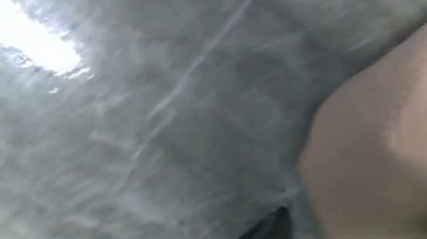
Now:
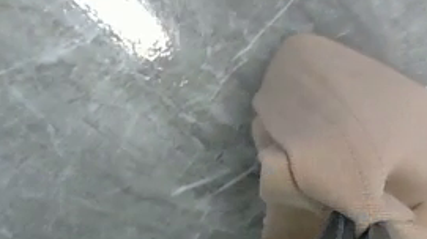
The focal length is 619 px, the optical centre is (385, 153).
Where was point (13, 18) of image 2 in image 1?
out of view
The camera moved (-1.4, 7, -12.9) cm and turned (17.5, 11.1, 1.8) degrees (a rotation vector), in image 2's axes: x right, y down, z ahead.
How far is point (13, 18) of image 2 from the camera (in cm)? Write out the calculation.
Match in image 1: out of view, so can't triangulate
Depth ≈ 20.9 cm
